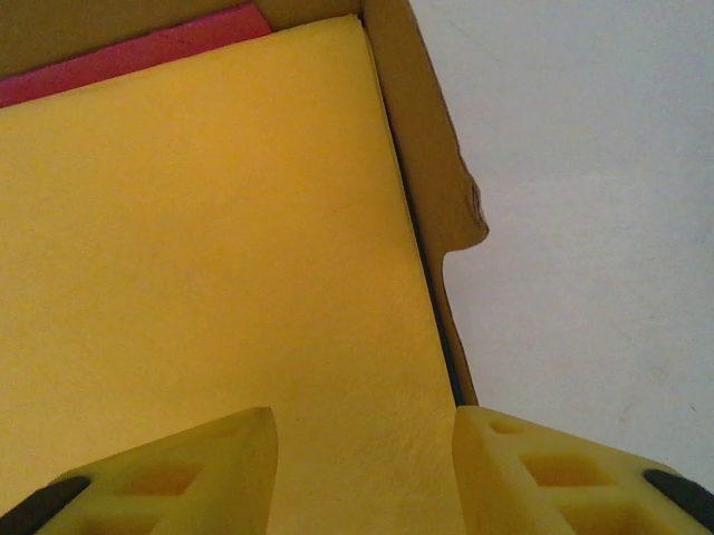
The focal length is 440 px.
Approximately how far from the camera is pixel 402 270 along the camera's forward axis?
11.1cm

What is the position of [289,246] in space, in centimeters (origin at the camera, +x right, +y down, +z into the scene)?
(-1.7, -0.5, 11.1)

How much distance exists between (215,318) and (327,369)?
0.103 ft

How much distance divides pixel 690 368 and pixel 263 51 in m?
0.155

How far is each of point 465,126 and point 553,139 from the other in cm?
2.8

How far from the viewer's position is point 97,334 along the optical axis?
11.2 cm

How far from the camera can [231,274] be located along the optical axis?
11.1 centimetres

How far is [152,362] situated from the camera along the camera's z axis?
0.112 meters

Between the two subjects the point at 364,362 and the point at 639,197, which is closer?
the point at 364,362

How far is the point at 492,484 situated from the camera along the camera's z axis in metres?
0.069

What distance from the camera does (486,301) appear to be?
0.134 metres

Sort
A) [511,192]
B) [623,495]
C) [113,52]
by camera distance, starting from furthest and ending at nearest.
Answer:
[511,192] > [113,52] > [623,495]

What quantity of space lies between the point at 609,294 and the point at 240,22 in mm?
128

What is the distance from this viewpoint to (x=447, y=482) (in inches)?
4.42

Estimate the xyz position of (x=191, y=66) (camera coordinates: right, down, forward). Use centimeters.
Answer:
(-4.0, -4.8, 10.4)

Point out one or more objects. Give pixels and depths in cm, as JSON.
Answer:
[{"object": "yellow napkins", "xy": [223, 245], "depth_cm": 11.1}, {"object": "cardboard box", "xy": [430, 167], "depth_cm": 9.1}]

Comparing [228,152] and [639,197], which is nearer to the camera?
[228,152]

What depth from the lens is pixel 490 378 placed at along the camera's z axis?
0.135m
